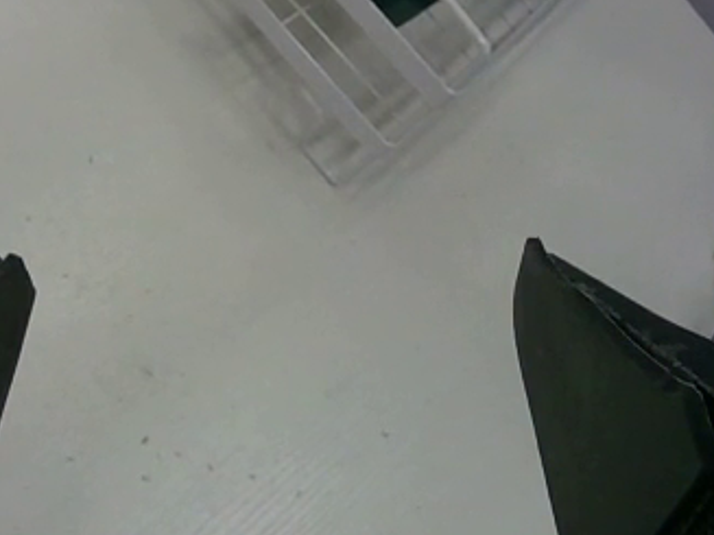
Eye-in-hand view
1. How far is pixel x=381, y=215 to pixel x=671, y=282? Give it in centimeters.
23.4 centimeters
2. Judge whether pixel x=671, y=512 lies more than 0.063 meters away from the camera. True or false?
true
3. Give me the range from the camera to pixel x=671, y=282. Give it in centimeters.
59.7 centimeters
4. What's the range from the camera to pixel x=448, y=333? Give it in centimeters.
48.1 centimeters
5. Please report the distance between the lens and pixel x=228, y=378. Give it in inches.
15.9 inches
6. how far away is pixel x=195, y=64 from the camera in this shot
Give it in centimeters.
45.3 centimeters
